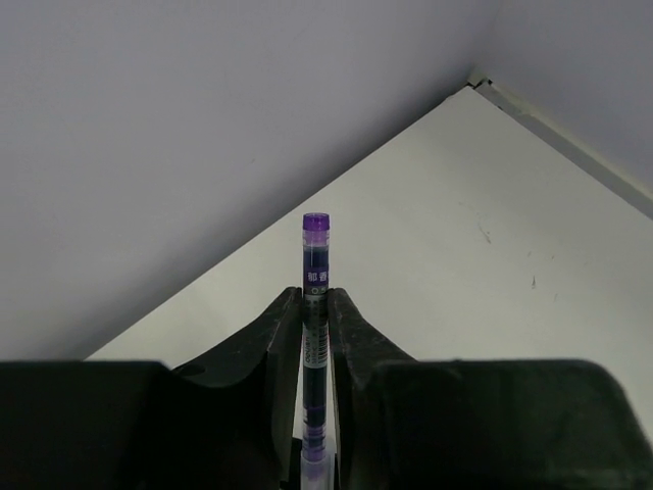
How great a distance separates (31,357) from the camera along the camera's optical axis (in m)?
0.276

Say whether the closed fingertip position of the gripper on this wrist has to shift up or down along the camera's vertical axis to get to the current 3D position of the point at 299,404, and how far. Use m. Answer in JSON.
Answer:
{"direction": "down", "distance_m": 0.090}

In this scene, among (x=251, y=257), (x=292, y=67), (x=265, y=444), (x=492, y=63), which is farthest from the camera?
(x=492, y=63)

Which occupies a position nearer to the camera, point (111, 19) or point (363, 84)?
point (111, 19)

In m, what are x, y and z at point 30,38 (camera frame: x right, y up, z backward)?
(-0.113, 0.080, -0.150)

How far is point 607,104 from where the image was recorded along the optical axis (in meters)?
0.377

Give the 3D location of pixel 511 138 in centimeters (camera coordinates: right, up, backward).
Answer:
(18.0, 11.1, -39.2)

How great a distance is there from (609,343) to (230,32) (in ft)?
1.112

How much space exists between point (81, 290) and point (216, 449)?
0.844 ft

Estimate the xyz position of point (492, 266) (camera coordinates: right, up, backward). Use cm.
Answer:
(13.4, -1.3, -32.8)

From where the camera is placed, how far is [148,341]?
28.8 cm

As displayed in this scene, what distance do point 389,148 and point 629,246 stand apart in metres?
0.226

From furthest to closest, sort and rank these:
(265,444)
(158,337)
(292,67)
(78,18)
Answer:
(158,337) → (292,67) → (78,18) → (265,444)

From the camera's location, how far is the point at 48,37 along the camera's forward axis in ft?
0.504

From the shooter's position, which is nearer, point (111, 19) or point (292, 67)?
point (111, 19)

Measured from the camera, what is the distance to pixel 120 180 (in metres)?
0.224

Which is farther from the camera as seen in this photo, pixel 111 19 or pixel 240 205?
pixel 240 205

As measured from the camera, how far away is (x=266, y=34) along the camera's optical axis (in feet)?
0.732

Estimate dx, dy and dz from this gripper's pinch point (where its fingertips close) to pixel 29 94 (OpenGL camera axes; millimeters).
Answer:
(-118, 80, -13)

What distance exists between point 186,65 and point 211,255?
0.166 m

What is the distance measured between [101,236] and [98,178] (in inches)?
1.78

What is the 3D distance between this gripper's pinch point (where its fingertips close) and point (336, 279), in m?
0.168

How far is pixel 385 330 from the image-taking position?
11.82 inches

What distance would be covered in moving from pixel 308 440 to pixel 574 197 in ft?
1.121

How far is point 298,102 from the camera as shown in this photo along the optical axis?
283mm

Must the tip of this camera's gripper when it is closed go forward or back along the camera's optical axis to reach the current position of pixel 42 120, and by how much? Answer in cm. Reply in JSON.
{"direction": "forward", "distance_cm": 2.3}

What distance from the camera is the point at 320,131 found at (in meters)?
0.329
